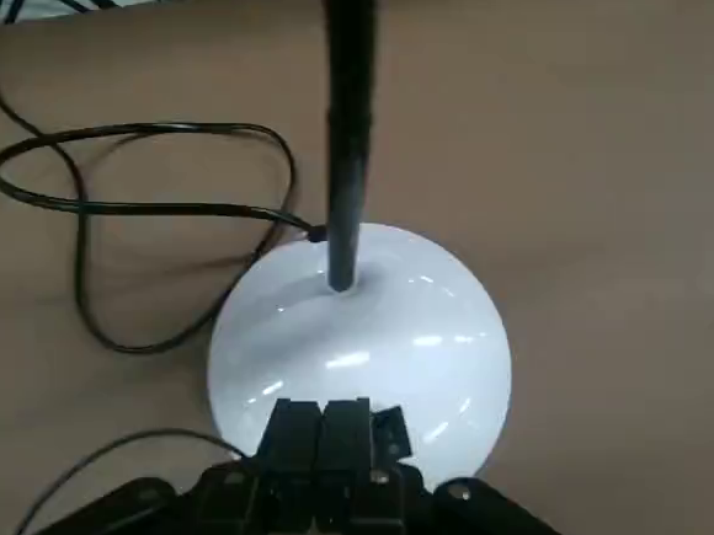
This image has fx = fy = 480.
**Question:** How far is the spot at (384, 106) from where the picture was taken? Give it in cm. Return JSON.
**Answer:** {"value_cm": 28.9}

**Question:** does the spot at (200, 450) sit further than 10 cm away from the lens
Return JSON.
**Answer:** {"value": true}

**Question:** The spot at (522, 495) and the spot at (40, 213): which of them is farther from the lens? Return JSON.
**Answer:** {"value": "spot at (40, 213)"}

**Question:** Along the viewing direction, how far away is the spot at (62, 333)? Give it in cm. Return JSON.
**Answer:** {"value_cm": 22.8}

